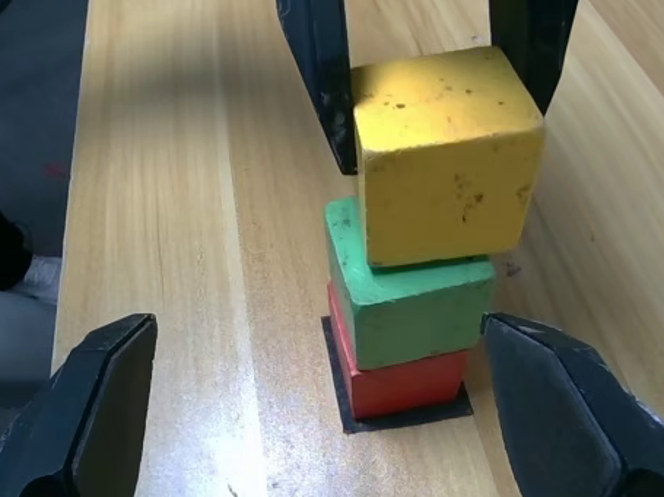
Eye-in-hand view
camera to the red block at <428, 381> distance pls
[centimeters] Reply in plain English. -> The estimated depth of the red block at <428, 381> from the camera is 19.8 cm.
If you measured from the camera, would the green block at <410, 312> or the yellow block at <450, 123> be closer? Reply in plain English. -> In the comparison between the green block at <410, 312> and the yellow block at <450, 123>, the closer to the camera is the yellow block.
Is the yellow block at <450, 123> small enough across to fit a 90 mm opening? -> yes
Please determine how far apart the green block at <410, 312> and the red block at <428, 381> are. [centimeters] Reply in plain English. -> The segment joining the green block at <410, 312> and the red block at <428, 381> has a length of 4.3 cm.
